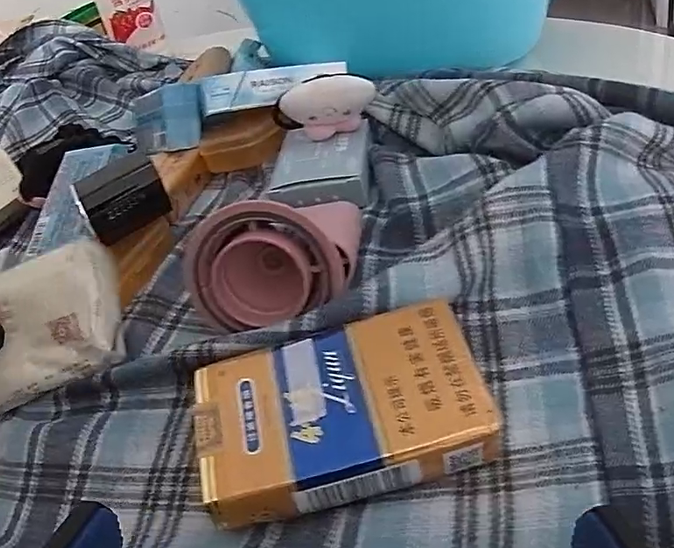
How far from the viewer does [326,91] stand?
25.7 centimetres

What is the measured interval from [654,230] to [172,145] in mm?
258

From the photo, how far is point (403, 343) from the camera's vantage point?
16.2 centimetres

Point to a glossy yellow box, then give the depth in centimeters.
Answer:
(346, 411), 14.8 centimeters

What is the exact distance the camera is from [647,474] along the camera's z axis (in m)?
0.133

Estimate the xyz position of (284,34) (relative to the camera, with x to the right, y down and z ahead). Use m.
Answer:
(-0.036, -0.167, 0.347)

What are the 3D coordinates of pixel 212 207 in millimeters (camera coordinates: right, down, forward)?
(-68, -37, 289)

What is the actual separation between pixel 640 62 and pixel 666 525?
0.377 meters

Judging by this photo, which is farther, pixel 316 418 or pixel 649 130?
pixel 649 130

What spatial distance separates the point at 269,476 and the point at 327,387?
3.2cm

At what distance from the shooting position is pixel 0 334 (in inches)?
7.53

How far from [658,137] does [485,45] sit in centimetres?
15.4

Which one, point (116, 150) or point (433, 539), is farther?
point (116, 150)

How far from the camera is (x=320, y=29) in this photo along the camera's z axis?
32.4 centimetres

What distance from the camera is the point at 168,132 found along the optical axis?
304mm

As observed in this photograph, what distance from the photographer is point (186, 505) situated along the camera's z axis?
0.520 ft

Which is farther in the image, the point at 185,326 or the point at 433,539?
the point at 185,326

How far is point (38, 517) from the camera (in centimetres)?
16.3
